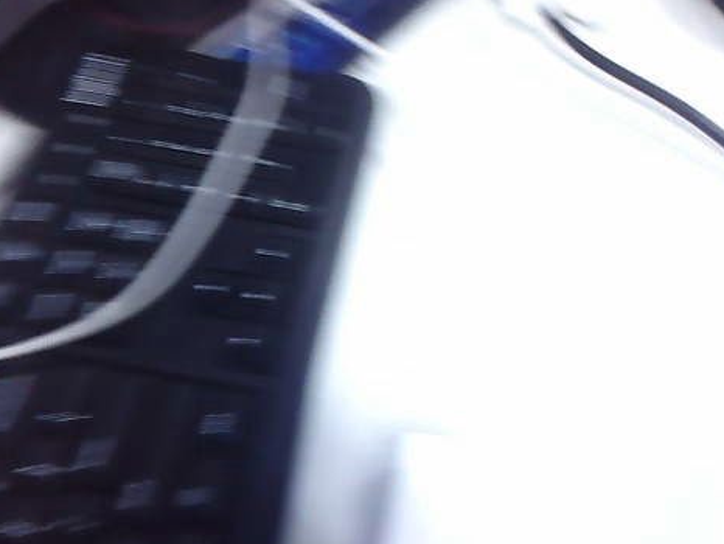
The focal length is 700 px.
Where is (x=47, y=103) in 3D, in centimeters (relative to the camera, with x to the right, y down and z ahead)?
(-13.3, -7.1, 30.5)

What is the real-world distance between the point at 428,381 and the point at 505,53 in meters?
0.183

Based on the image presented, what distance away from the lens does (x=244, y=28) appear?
356mm

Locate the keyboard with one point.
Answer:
(104, 381)

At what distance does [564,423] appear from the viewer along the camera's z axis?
276 mm

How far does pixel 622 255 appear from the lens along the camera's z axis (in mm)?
310

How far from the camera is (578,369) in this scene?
287mm

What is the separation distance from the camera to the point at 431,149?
0.337 meters

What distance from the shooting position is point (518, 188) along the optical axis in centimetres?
32.7

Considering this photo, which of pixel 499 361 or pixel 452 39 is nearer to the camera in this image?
pixel 499 361

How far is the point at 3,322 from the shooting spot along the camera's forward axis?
25.5 cm

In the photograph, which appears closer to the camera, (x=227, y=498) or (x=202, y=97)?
(x=227, y=498)

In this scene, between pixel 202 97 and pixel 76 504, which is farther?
pixel 202 97

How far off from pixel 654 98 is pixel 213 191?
22.3cm

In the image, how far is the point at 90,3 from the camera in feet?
1.201

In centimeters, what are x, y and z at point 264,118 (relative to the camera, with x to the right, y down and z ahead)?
(-4.1, -6.4, 29.8)

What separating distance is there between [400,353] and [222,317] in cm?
7.7

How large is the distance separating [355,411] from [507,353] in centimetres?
6.8
